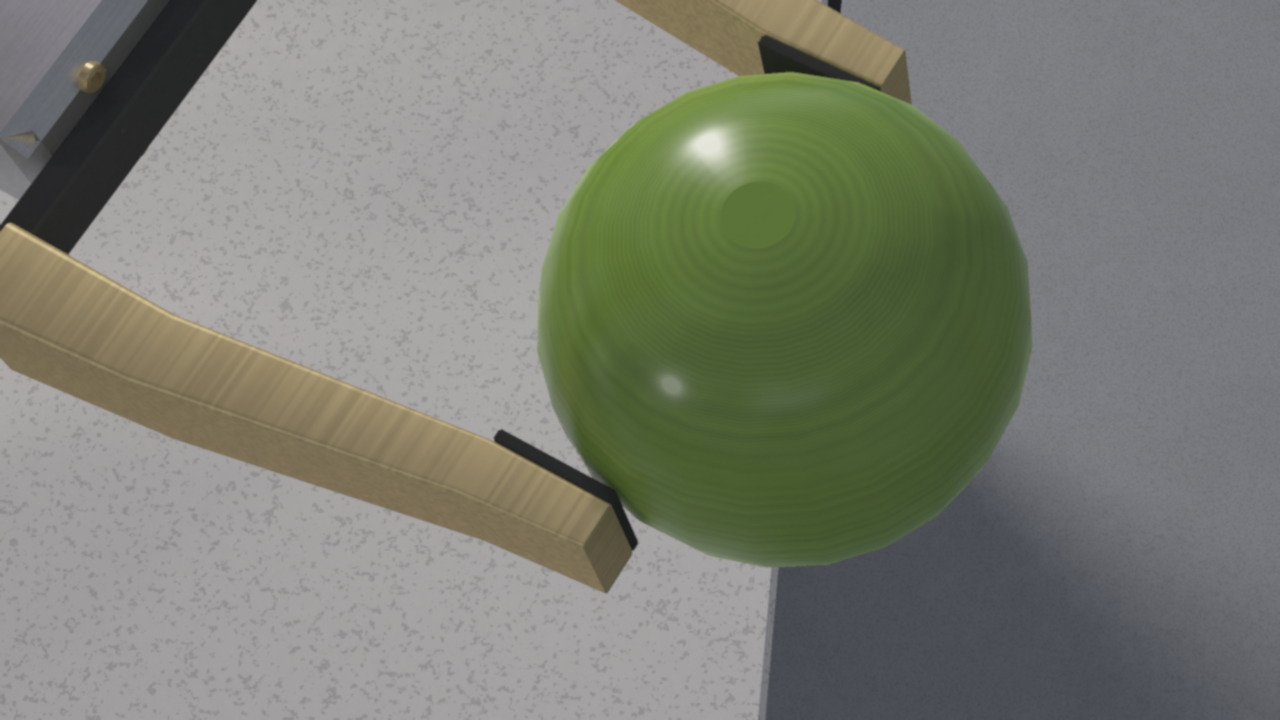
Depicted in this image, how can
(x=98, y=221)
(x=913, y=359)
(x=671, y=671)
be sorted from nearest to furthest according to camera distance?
1. (x=913, y=359)
2. (x=671, y=671)
3. (x=98, y=221)

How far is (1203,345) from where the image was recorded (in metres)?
1.532

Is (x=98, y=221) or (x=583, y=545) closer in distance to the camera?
(x=583, y=545)

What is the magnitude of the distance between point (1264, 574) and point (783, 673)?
27.8 cm

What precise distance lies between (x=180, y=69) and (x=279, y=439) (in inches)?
2.82

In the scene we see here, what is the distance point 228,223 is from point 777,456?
0.466 metres

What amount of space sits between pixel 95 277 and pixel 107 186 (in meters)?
0.029

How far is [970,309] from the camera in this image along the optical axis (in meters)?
0.345

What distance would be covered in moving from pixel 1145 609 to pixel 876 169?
1.130 meters

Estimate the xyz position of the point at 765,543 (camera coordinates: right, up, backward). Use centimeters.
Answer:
(1.7, -2.5, -35.5)

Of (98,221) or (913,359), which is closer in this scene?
(913,359)

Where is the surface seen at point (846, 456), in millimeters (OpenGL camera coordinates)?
(27, -13, -342)

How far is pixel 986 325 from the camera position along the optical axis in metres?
0.348

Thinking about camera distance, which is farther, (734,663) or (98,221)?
(98,221)

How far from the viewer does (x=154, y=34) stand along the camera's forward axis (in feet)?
1.336

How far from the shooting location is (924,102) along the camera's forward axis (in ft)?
5.355

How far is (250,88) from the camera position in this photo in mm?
811

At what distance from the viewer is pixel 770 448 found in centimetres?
34.1

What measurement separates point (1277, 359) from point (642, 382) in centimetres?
124.1

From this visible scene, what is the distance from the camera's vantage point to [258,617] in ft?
2.327

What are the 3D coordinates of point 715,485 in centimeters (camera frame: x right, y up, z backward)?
(1.0, -1.7, -34.6)

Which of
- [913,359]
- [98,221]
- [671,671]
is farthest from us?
[98,221]

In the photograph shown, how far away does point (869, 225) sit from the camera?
1.118ft
